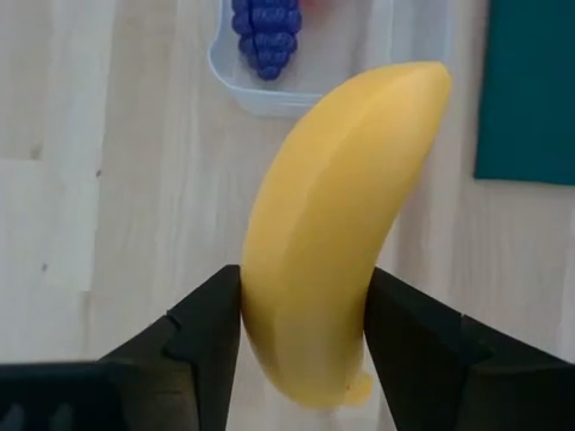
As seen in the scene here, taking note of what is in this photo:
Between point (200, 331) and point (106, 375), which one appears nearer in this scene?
point (106, 375)

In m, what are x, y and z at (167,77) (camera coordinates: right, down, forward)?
(-0.094, -0.108, 0.298)

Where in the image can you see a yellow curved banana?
[333,228]

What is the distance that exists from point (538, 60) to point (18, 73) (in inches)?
15.97

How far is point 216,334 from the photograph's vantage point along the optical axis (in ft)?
0.24

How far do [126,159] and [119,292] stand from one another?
0.343 feet

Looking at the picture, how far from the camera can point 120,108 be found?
296 millimetres

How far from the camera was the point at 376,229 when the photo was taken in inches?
3.69

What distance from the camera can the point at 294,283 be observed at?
0.294 feet

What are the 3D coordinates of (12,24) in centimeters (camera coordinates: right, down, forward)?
(-21.2, -14.8, 28.8)

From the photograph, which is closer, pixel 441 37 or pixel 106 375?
pixel 106 375

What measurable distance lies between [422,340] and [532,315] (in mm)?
311

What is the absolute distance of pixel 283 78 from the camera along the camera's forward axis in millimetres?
305

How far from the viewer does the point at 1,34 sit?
288 millimetres

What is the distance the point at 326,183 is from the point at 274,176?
1.3 cm

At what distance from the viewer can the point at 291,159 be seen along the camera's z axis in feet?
0.29

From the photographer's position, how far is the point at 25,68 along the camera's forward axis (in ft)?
0.95

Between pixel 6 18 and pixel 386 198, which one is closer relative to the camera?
pixel 386 198
